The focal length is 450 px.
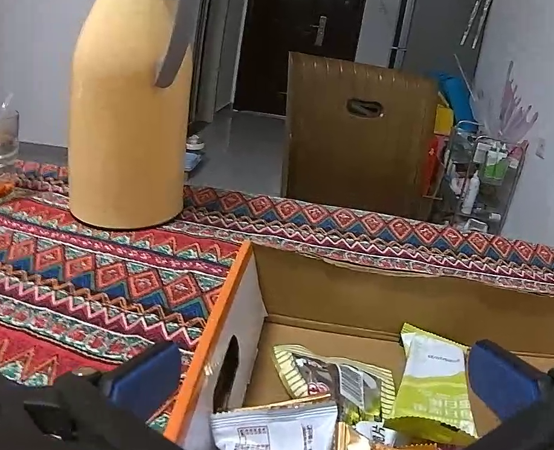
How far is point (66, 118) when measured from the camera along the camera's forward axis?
2.670m

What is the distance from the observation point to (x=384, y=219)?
0.572 m

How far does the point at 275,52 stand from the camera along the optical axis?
448.1 centimetres

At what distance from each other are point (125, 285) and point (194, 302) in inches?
2.57

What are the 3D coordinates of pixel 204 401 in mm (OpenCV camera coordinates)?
(-37, 85, 206)

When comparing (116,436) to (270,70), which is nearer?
(116,436)

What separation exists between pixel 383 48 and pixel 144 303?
4556mm

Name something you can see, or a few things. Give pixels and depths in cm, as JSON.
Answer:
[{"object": "green packet", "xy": [432, 394], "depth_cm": 24.7}, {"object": "gold-brown packet", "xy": [353, 448], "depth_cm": 17.3}, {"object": "open cardboard box", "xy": [219, 343], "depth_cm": 24.2}, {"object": "white packet", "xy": [272, 440], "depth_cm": 19.8}, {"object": "tall yellow thermos", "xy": [127, 89], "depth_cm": 41.6}]

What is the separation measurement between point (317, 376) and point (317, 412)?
0.257 feet

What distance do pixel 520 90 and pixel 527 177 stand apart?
0.492 meters

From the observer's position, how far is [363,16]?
166.21 inches

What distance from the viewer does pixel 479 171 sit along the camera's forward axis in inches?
72.35

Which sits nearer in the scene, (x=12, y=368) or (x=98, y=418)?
(x=98, y=418)

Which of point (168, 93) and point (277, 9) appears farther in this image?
point (277, 9)

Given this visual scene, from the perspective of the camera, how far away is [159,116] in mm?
446

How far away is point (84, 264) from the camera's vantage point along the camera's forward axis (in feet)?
1.321

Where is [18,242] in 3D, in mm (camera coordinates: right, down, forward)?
(-273, 17, 420)

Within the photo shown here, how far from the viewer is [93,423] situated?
2.93 inches
